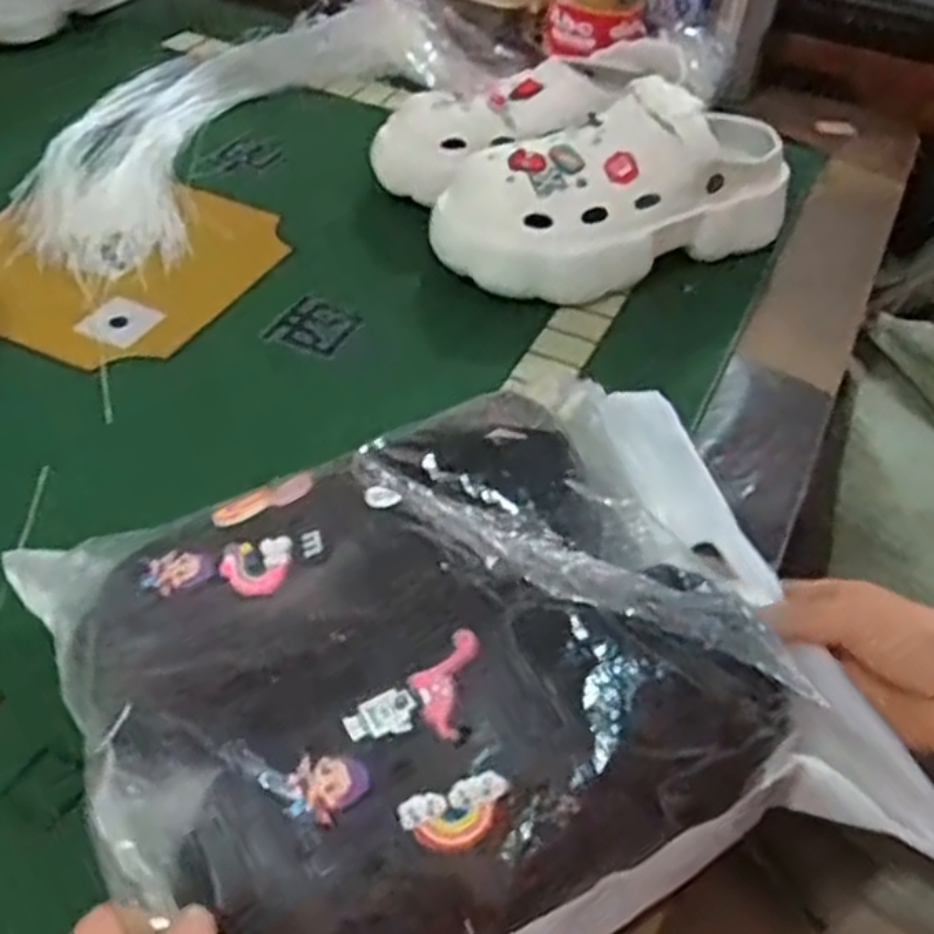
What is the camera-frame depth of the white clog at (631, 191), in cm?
73.3
